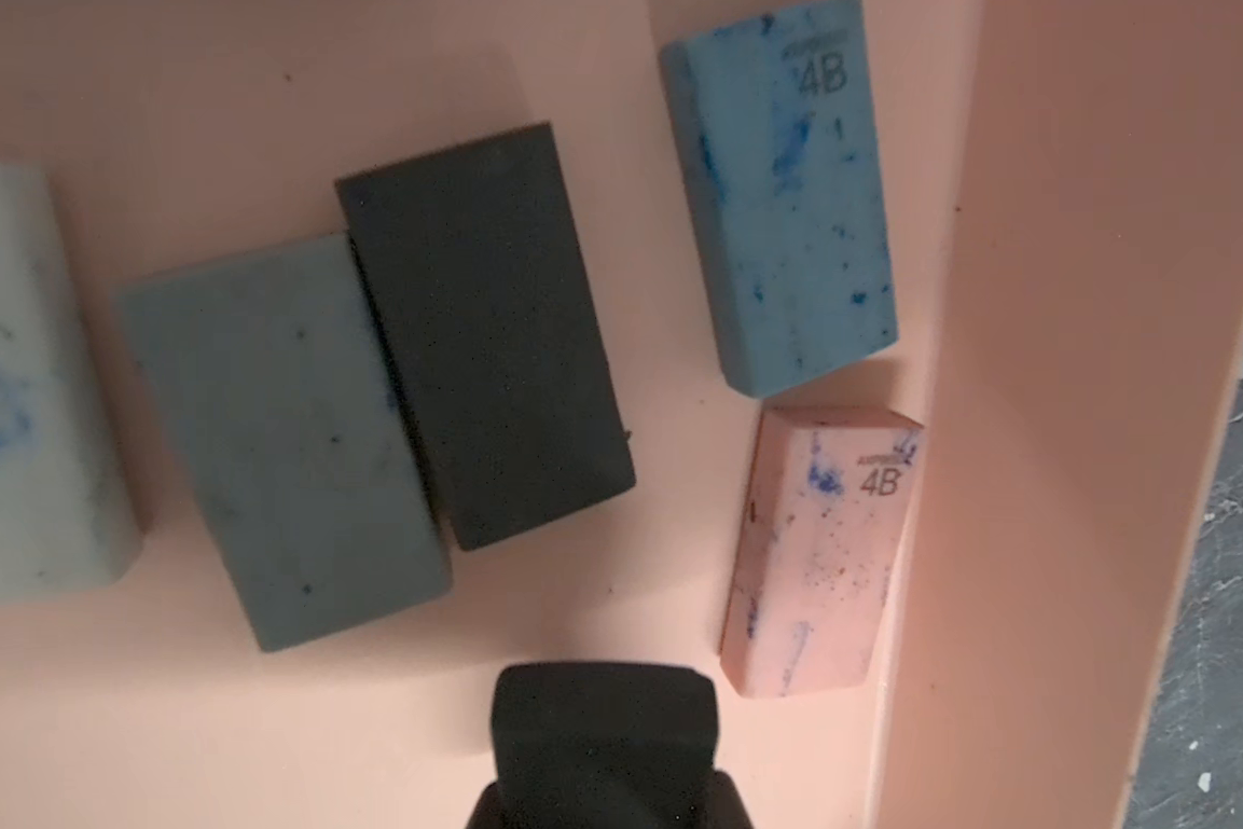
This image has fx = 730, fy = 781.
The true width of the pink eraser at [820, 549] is 0.025 m.
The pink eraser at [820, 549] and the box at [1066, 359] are 0.040 m apart.
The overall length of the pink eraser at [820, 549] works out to 0.045 m.
